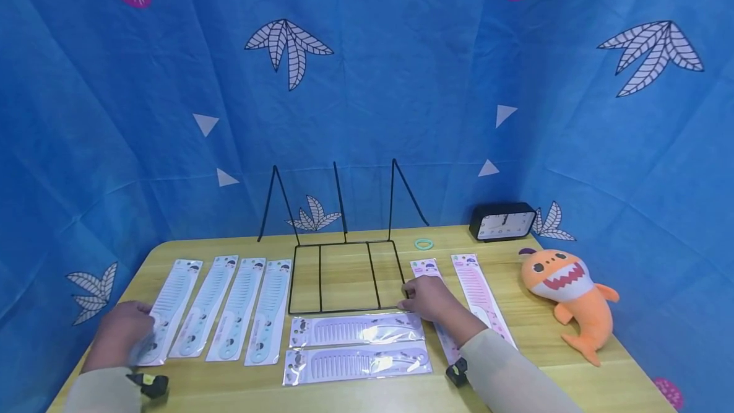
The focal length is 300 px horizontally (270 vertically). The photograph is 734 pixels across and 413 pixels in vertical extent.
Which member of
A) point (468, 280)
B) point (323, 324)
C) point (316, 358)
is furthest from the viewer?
point (468, 280)

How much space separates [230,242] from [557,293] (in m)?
0.770

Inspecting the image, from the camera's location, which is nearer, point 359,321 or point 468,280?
point 359,321

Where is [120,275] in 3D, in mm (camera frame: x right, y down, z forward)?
(-567, 177, 675)

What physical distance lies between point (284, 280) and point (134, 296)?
321mm

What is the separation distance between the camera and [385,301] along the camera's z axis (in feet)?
2.139

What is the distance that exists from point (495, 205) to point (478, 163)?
0.140 meters

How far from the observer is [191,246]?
0.775 meters

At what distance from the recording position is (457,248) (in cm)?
77.9

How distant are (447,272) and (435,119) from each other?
0.387m

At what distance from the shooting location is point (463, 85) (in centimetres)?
59.6

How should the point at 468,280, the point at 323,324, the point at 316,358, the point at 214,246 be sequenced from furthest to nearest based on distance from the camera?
the point at 214,246 > the point at 468,280 > the point at 323,324 > the point at 316,358

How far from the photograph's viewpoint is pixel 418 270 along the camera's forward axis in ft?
2.367

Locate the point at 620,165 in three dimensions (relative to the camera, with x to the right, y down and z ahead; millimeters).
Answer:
(488, -87, 598)

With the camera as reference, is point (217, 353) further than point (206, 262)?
No

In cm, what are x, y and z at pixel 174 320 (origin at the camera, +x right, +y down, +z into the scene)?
(-38.9, 25.6, 59.9)

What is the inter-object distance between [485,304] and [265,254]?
0.529 meters

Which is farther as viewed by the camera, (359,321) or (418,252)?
(418,252)

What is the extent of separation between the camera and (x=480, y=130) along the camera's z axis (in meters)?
0.671

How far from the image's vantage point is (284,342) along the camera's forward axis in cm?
57.2

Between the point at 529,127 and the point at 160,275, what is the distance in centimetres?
92.2

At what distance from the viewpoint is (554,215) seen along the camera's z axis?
75.6cm

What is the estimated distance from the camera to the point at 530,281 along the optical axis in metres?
0.651
